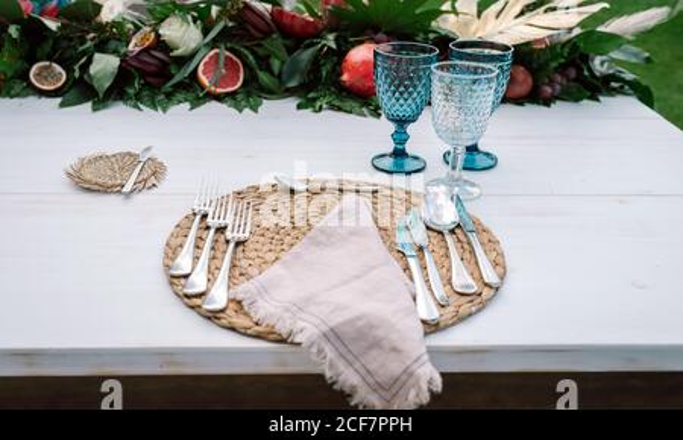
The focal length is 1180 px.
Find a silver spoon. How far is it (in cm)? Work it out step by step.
Location: (445, 223)
Opposite edges: (431, 188), (468, 293)
Size in pixels = sqrt((468 - 431)**2 + (293 - 188)**2) = 111 px
Physical size ~ 13.1 cm
Depth = focal length * physical size / size in pixels = 1180 * 13.1 / 111 = 139.3 cm
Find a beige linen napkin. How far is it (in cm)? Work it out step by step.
Location: (348, 310)
Opposite edges: (301, 242), (416, 405)
Size in pixels = sqrt((416 - 301)**2 + (405 - 242)**2) = 199 px
Physical size ~ 20.3 cm
Depth = focal length * physical size / size in pixels = 1180 * 20.3 / 199 = 120.4 cm
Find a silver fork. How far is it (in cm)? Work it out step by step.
Location: (232, 238)
Opposite edges: (213, 310), (246, 202)
Size in pixels = sqrt((246 - 213)**2 + (310 - 202)**2) = 113 px
Physical size ~ 12.9 cm
Depth = focal length * physical size / size in pixels = 1180 * 12.9 / 113 = 134.7 cm
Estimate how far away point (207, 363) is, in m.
1.179
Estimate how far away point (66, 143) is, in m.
1.663
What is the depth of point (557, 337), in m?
1.197
